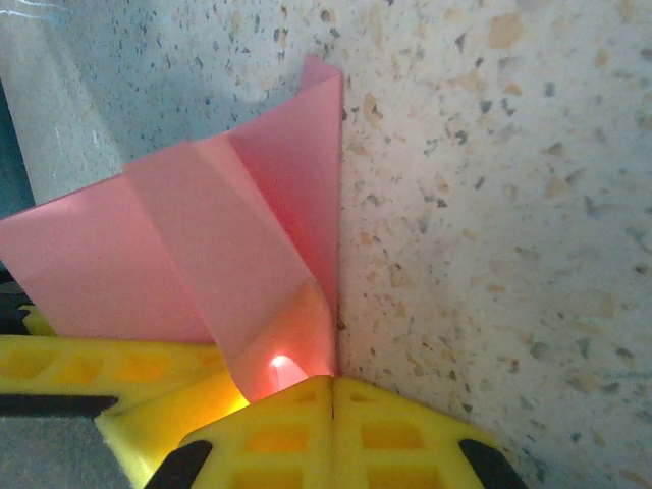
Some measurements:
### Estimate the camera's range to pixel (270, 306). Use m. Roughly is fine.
0.09m

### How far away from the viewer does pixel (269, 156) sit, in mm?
85mm

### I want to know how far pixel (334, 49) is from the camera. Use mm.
66mm

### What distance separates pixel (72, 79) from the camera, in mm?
216mm

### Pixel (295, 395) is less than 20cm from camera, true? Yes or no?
yes

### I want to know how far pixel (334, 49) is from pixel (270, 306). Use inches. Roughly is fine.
2in

